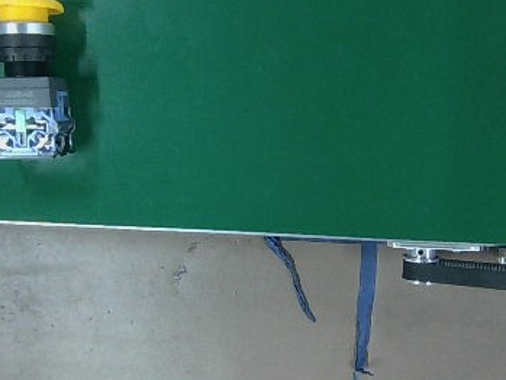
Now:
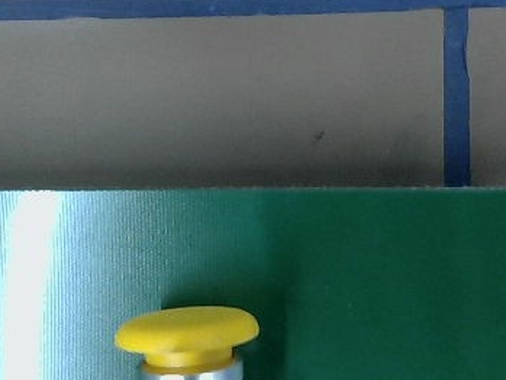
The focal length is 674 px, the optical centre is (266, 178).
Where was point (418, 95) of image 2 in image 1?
out of view
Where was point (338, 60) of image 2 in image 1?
out of view
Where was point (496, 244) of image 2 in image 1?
out of view
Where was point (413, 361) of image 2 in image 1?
[338, 45]
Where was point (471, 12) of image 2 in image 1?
out of view
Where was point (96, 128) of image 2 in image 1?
out of view
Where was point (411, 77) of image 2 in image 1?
out of view
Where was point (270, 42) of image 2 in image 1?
out of view
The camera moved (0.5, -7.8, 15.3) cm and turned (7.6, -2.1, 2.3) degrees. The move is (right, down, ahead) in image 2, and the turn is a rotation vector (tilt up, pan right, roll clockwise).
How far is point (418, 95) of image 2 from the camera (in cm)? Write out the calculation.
In image 1: out of view, so can't triangulate
Depth ≈ 27.6 cm
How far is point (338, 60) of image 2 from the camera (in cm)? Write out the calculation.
In image 1: out of view, so can't triangulate
Depth ≈ 28.0 cm
